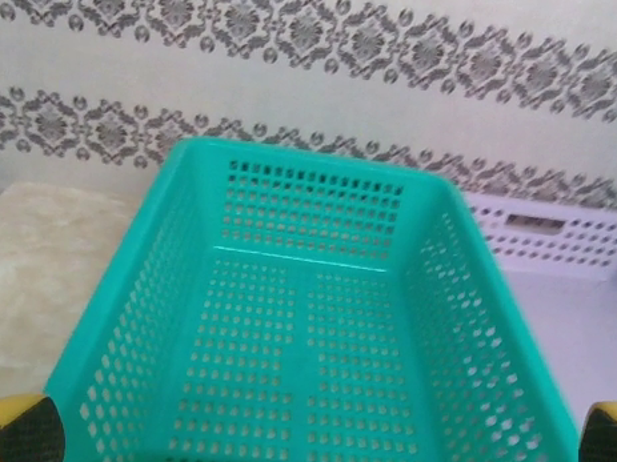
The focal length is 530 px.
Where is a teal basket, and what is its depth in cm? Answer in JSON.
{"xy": [300, 365], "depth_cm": 40.6}
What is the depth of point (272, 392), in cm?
38.1
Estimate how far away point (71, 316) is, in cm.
41.2
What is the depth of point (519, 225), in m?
0.558
